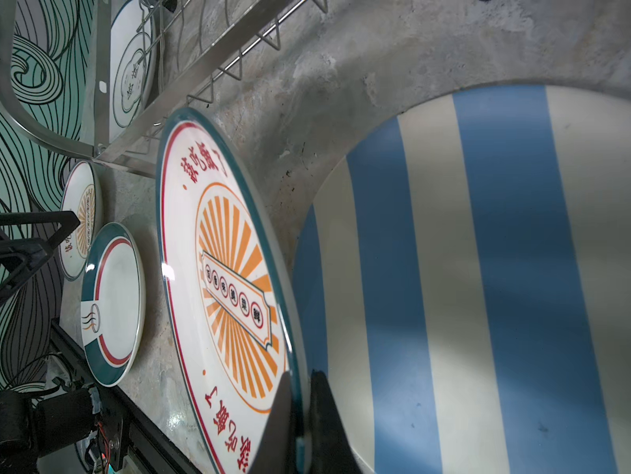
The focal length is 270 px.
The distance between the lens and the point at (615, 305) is 4.5 inches.
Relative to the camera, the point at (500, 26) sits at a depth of 5.6 inches.
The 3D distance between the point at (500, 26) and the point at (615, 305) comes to 5.3 inches.
